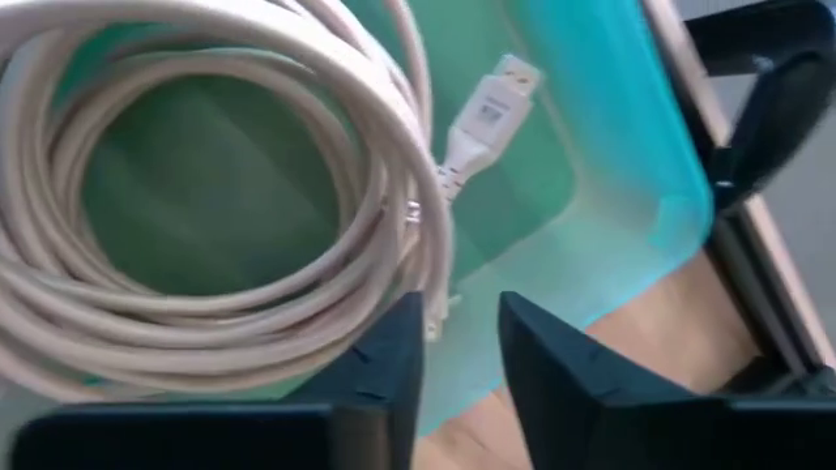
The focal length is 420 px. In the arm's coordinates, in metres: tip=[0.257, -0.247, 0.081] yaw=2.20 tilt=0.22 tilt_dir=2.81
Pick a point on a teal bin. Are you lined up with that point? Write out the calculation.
Teal bin: pixel (584, 214)
Spot straight below the gripper: (440, 267)
Gap right in the picture ≈ 0.079 m
Gap up in the picture ≈ 0.007 m
Picture right, in the arm's axes = (cos(yaw), sin(yaw)) = (cos(2.20), sin(2.20)) = (-0.589, 0.808)
Picture up, in the arm's axes = (-sin(yaw), cos(yaw)) = (-0.808, -0.589)
Move = gap right × picture right + gap up × picture up = 0.079 × (-0.589, 0.808) + 0.007 × (-0.808, -0.589) = (-0.052, 0.060) m
Goal = tip + move = (0.257, -0.247) + (-0.052, 0.060) = (0.205, -0.187) m
Length of the move = √((-0.052)² + 0.060²) = 0.079 m
Lined up (within 0.02 m)? 0.079 ≥ 0.02, so no
